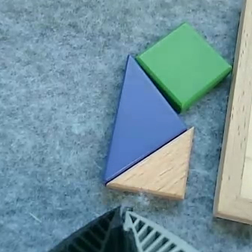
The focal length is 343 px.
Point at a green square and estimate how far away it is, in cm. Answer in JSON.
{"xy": [183, 63], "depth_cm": 16.1}
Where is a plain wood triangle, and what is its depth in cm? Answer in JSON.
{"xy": [159, 172], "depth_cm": 14.6}
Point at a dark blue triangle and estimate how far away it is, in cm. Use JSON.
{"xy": [140, 120], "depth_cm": 15.2}
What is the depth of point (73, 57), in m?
0.163
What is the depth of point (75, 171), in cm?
14.8
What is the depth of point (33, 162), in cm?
14.7
